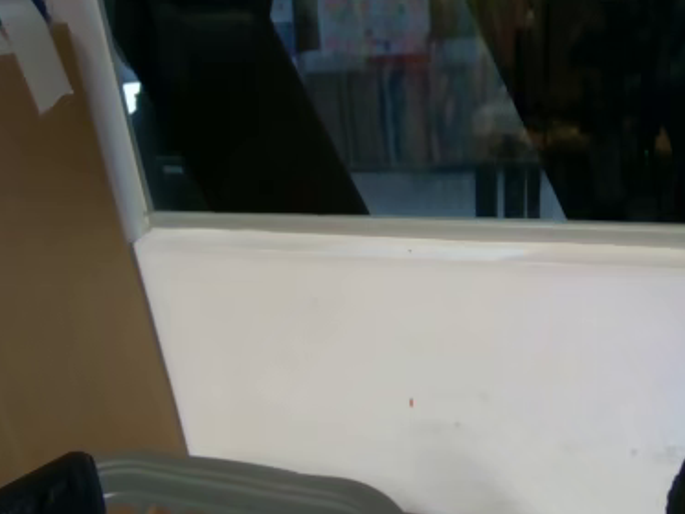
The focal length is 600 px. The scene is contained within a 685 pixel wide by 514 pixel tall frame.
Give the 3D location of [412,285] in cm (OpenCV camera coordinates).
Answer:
(7.5, 3.0, 63.0)

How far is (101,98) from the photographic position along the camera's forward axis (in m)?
0.714

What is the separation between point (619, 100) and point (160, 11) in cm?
50.2

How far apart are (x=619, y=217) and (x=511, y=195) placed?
0.107 metres

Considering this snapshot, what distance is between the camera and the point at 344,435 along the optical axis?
2.434 ft

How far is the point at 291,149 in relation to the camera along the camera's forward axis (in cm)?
68.8

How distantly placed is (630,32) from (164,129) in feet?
1.731

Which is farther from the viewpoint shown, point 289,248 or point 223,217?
point 223,217

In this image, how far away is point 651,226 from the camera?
0.553 m

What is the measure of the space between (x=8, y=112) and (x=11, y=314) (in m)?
0.199

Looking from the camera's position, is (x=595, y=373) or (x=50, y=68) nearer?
(x=595, y=373)

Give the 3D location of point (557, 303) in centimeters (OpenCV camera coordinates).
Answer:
(21.2, 4.6, 57.3)

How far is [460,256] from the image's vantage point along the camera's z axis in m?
0.598

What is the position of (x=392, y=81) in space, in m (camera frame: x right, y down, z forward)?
(0.051, -0.178, 0.612)

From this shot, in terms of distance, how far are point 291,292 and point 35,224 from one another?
274 millimetres

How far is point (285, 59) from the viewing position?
0.651m

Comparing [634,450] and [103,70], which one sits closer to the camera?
[634,450]

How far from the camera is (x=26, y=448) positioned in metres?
0.631

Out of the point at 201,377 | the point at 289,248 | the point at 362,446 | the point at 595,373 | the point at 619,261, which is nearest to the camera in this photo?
the point at 619,261

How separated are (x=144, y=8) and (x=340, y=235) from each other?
344mm

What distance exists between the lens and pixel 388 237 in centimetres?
64.4

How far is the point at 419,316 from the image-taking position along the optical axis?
0.639m

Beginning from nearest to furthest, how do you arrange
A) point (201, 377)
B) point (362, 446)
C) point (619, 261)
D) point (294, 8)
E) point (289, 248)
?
point (619, 261) < point (294, 8) < point (289, 248) < point (362, 446) < point (201, 377)
